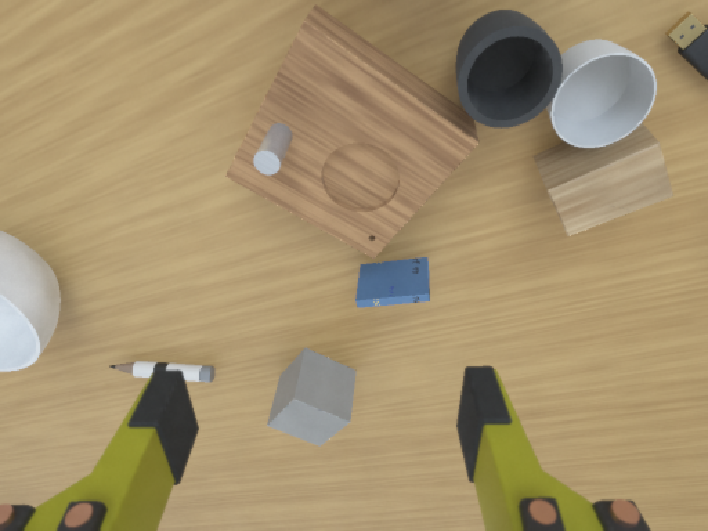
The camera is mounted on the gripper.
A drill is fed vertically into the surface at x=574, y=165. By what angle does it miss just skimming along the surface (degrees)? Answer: 0°
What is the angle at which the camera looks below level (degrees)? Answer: 49°
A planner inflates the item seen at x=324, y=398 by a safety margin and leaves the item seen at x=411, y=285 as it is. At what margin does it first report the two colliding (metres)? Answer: 0.112 metres
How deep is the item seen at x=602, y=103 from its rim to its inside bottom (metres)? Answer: 0.027 metres
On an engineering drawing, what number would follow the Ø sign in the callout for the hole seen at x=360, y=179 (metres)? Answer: 0.046 metres
